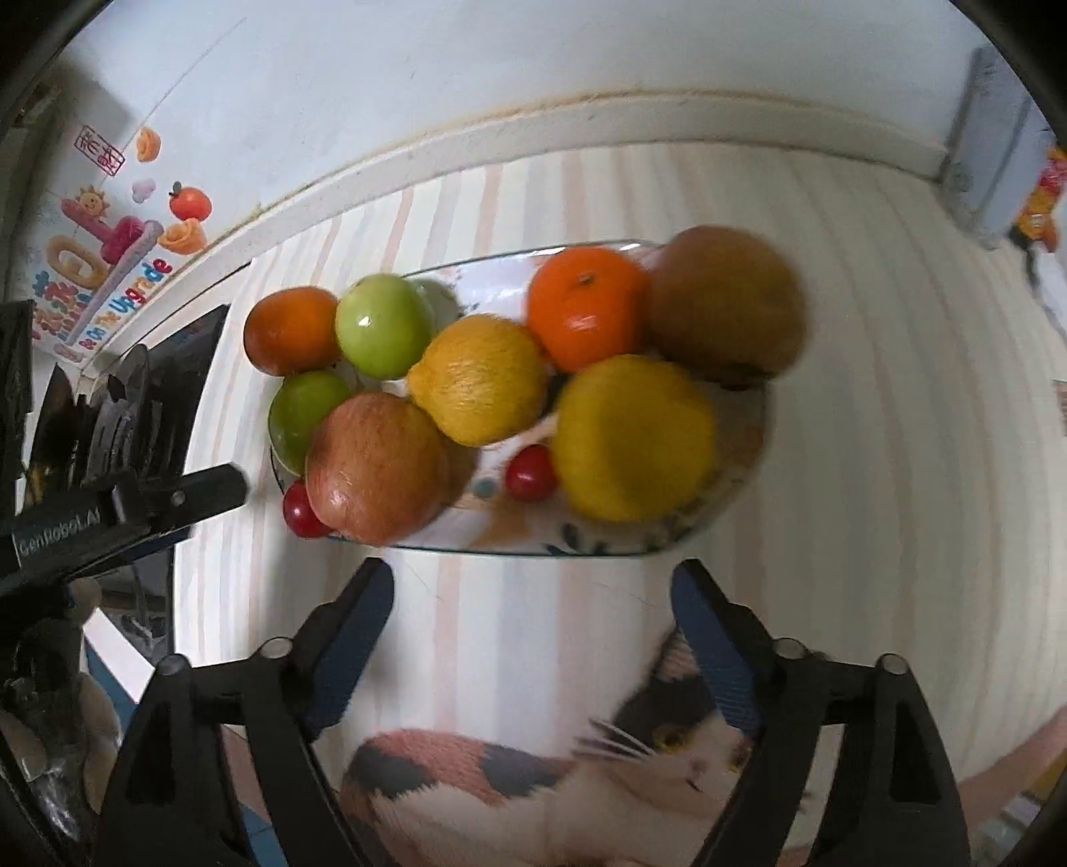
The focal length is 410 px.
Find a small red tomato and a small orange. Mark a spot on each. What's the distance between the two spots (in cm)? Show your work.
Small red tomato: pixel (531, 477), depth ≈ 17.1 cm
Small orange: pixel (587, 296), depth ≈ 15.9 cm
Difference in the image plane ≈ 7.7 cm
Depth difference = 17.1 - 15.9 = 1.2 cm
Straight-line distance = sqrt(difference in the image plane^2 + depth difference^2) = sqrt(7.7^2 + 1.2^2) = 7.8 cm
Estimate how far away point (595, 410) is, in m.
0.133
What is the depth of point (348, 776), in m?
0.182
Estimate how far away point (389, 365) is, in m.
0.198
